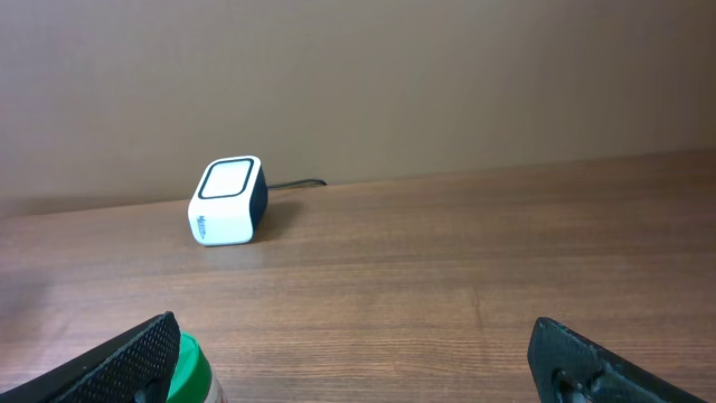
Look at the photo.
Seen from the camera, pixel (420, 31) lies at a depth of 52.2 cm.
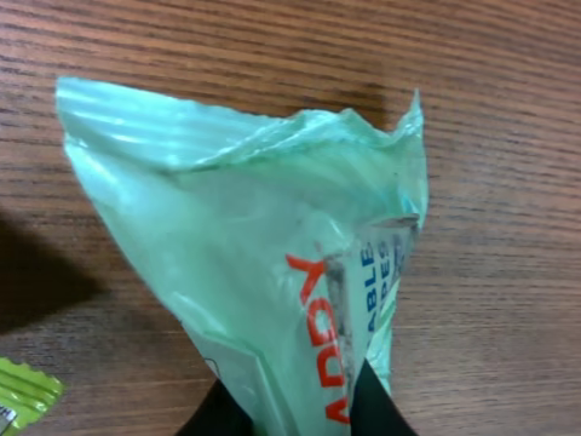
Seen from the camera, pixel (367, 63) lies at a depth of 10.3 cm.
